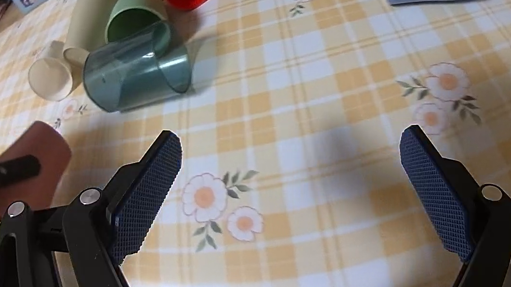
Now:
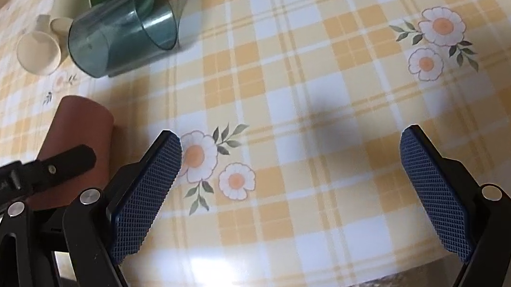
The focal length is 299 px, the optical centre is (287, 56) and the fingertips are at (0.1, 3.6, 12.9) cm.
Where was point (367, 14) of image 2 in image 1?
[376, 69]
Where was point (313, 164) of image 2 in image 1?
[319, 210]
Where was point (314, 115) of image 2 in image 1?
[322, 165]
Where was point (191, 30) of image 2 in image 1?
[205, 74]
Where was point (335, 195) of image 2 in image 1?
[340, 240]
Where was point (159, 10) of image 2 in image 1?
[174, 52]
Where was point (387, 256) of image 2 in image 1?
out of view
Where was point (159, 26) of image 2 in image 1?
[173, 68]
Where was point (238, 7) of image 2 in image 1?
[252, 56]
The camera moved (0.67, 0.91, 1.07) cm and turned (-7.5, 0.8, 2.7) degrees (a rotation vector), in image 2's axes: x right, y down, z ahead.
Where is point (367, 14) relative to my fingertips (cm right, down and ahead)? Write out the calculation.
In image 1: (376, 69)
Lens distortion: too large to triangulate
Depth ≈ 23.3 cm
Right of the camera ≈ 6.4 cm
Down from the camera ≈ -3.4 cm
Offset = (right, down, depth) - fingertips = (6.4, -3.4, 23.3) - (0.1, 3.6, 12.9) = (6.3, -7.0, 10.4) cm
Would the fingertips close on that exact spot? no
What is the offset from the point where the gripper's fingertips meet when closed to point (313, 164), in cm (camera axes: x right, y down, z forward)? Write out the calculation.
In image 1: (319, 210)
Lens distortion: too large to triangulate
Depth ≈ 18.2 cm
Right of the camera ≈ 1.6 cm
Down from the camera ≈ 6.9 cm
Offset = (right, down, depth) - fingertips = (1.6, 6.9, 18.2) - (0.1, 3.6, 12.9) = (1.5, 3.3, 5.3) cm
Would the fingertips close on that exact spot? no
